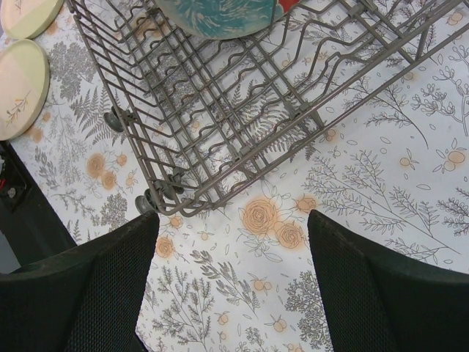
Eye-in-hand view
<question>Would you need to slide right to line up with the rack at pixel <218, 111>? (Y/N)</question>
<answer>N</answer>
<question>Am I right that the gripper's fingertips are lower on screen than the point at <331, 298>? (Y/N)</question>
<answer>N.</answer>
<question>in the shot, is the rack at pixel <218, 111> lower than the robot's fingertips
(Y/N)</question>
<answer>N.</answer>
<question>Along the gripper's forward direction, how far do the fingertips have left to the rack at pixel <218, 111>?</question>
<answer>Something like 9.1 inches.</answer>
